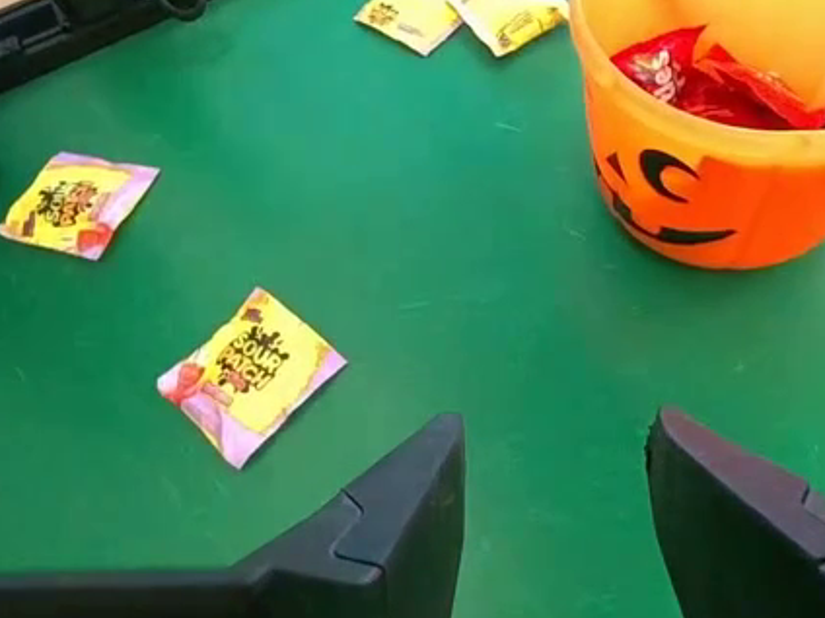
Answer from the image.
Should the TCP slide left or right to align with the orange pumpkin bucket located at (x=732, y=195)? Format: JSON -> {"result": "right"}
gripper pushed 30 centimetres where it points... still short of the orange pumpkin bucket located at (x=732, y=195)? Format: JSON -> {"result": false}
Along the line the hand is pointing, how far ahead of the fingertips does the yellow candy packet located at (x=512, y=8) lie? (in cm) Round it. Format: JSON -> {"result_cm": 43}
